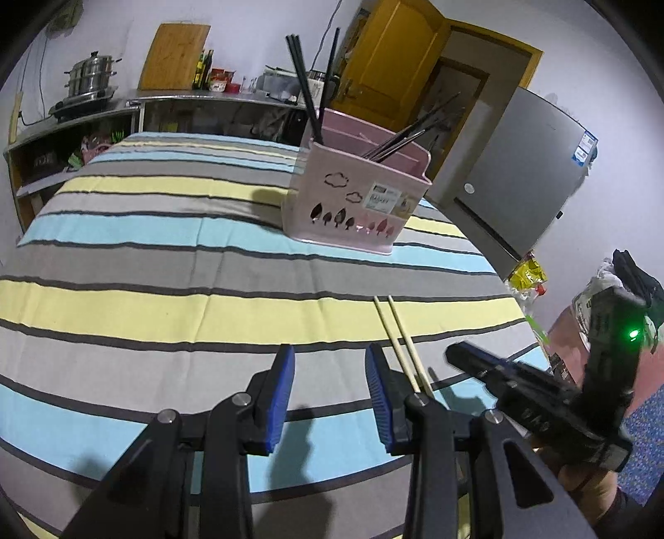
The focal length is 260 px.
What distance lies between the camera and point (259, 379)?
94mm

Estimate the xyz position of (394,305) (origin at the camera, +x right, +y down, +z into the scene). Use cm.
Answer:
(7.0, 2.2, 26.1)

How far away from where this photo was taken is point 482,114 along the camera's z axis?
80.69 inches

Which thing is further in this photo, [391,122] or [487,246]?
[391,122]

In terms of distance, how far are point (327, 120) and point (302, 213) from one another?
127 millimetres

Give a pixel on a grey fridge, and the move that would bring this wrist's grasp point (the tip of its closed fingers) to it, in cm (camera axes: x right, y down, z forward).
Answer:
(523, 183), offset (91.7, -51.4, 73.7)

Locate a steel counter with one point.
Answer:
(199, 102)

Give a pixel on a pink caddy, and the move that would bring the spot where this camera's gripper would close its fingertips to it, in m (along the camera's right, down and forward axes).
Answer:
[357, 199], offset (0.032, -0.126, 0.132)

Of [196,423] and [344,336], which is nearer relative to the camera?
[196,423]

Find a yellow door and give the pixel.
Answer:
(394,62)

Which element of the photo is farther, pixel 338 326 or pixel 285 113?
pixel 285 113

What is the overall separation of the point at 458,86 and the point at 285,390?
3996 mm

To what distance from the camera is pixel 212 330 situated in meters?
0.171

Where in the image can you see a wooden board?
(174,56)

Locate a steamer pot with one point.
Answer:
(89, 77)

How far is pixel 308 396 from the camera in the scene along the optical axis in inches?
6.44

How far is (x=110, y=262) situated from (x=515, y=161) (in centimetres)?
140.7

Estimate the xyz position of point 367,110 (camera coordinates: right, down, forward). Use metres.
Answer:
(0.280, -1.249, 1.500)

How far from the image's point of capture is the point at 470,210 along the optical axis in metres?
1.123

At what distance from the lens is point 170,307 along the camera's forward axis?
16.9 cm

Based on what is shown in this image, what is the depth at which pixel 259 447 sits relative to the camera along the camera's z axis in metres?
0.064

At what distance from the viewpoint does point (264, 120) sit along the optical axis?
1.354 meters

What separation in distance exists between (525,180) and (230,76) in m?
1.703
